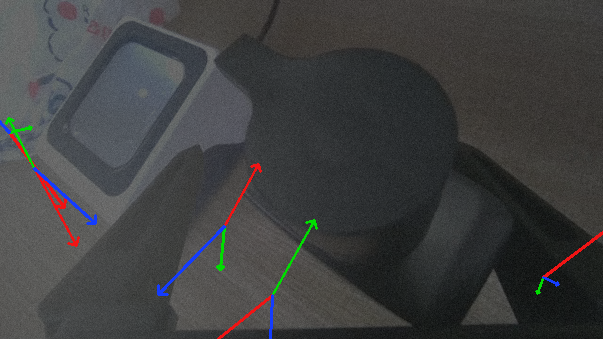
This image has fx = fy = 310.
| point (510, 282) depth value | 0.084m |
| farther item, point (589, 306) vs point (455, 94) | point (455, 94) |
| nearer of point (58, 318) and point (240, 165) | point (58, 318) |
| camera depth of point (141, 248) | 0.074m |
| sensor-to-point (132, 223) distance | 0.082m |
